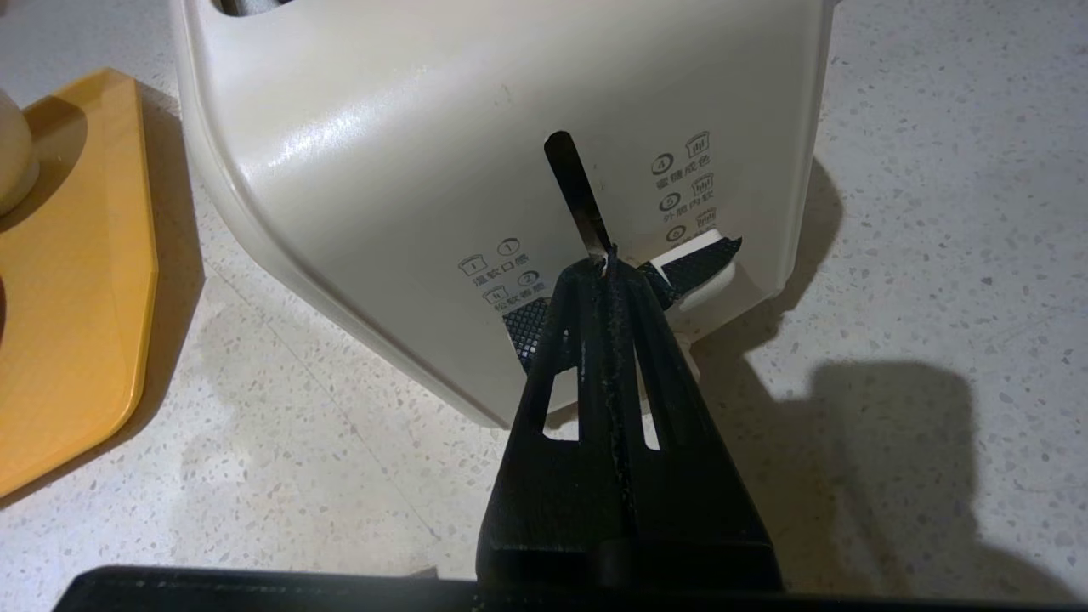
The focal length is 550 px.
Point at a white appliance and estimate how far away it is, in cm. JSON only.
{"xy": [376, 109], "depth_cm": 9.3}
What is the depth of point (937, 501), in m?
0.187
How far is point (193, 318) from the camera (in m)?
0.301
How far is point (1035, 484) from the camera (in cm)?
18.2
